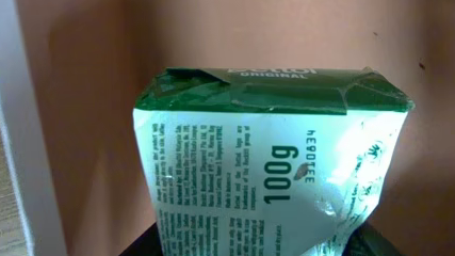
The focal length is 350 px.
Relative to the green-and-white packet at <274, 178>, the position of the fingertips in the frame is lower.
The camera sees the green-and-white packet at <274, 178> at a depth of 2.7 inches.
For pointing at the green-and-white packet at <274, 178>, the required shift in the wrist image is up.
